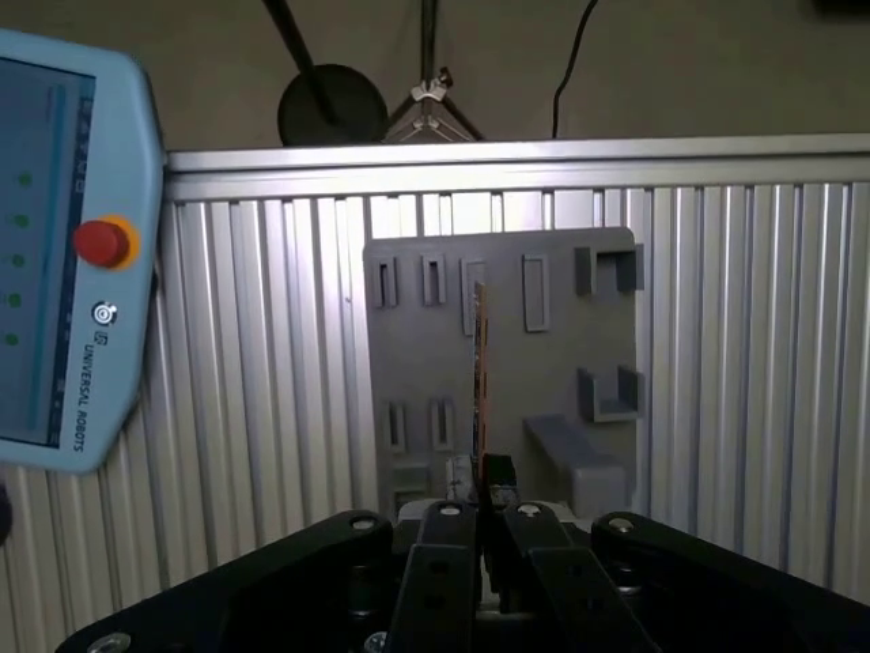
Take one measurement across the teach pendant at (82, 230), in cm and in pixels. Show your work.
True size ≈ 29.2 cm
Edge pixels: (82, 45), (82, 472)
Apparent size = 472 − 45 = 427 px
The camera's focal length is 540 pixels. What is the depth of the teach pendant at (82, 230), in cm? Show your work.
Depth = focal length × true size ÷ apparent size = 540 × 29.2 ÷ 427 = 36.9 cm
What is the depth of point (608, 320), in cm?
41.6
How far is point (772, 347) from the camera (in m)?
0.430
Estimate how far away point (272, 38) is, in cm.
112.5
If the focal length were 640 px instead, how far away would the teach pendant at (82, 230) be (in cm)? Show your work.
Depth = focal length × true size ÷ apparent size = 640 × 29.2 ÷ 427 = 43.8 cm
